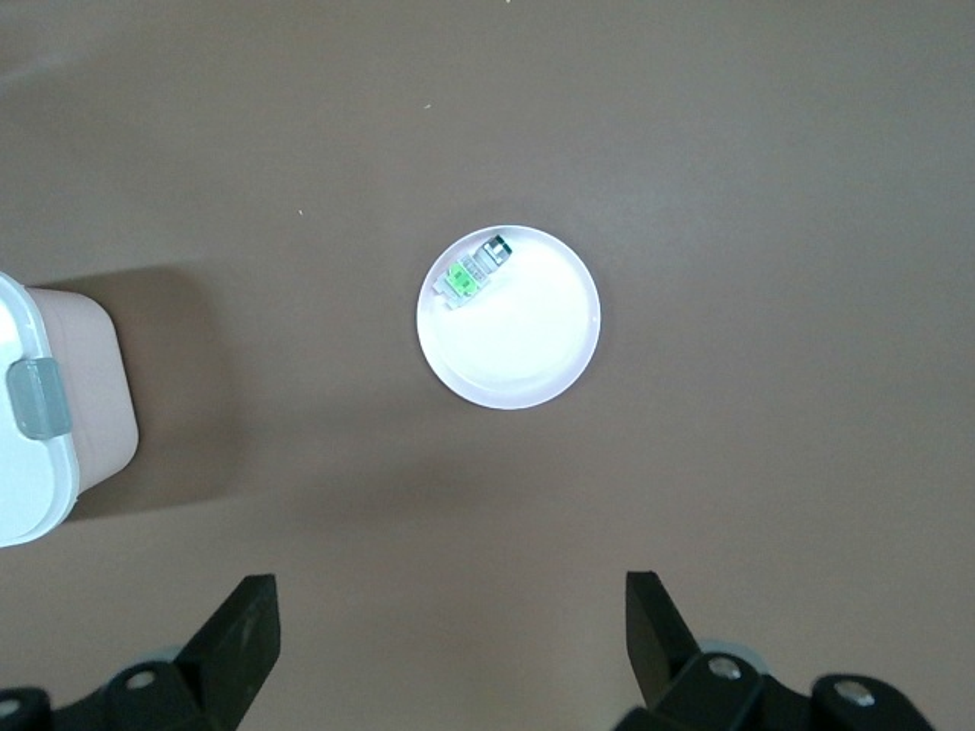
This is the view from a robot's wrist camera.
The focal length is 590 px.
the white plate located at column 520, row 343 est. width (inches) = 7.2
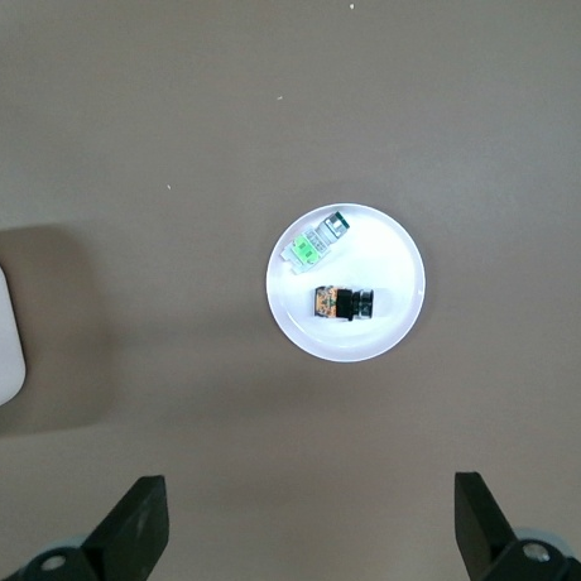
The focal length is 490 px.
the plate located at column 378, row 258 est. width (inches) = 7.3
